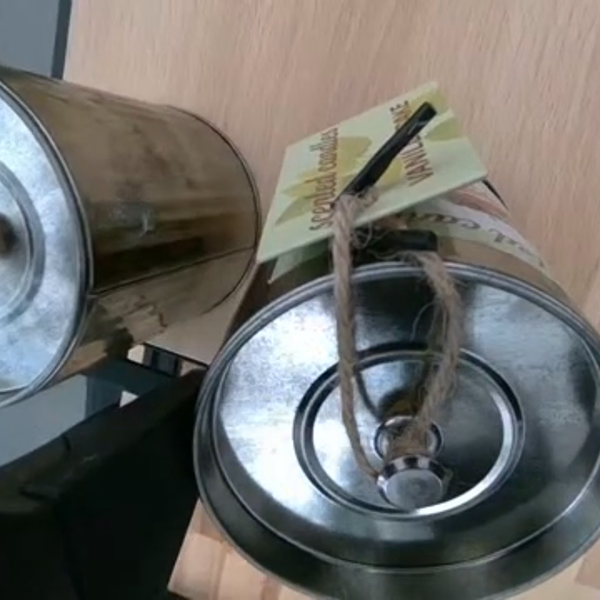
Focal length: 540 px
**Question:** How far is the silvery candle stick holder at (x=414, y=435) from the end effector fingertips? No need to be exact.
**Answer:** 0.03 m

